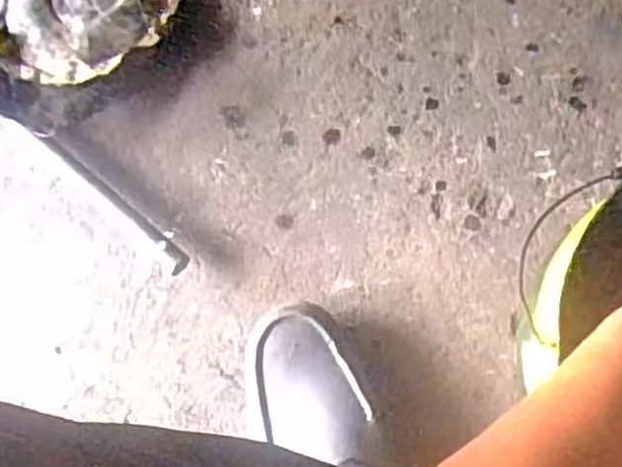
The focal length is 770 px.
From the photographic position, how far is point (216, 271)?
27.38 inches

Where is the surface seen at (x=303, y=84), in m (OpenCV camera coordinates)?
(-0.006, -0.138, 0.722)

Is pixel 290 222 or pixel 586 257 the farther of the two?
pixel 290 222

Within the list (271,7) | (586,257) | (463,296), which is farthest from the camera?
(271,7)

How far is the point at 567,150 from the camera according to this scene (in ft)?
2.232

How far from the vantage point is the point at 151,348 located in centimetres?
69.0

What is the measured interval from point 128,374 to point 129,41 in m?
0.295

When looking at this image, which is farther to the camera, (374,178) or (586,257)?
(374,178)

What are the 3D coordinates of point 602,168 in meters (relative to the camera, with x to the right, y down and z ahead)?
(0.262, -0.058, 0.673)

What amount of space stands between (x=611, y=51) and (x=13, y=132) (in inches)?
21.82

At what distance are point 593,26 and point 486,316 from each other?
0.285 meters

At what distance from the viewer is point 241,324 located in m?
0.685

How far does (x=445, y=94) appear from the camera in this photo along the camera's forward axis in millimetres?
701

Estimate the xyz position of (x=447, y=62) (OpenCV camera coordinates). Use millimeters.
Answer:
(127, -157, 707)

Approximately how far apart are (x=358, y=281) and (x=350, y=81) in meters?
0.188

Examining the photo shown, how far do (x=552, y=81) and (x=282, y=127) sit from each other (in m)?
0.251

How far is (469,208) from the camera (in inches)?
26.83

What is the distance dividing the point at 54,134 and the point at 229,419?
0.980 feet

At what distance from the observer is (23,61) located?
70.0 cm

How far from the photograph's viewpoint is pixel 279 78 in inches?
28.59

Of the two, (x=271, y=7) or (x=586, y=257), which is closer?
(x=586, y=257)

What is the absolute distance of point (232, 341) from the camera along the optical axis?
2.245ft

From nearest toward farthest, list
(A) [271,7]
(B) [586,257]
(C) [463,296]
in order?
(B) [586,257] → (C) [463,296] → (A) [271,7]
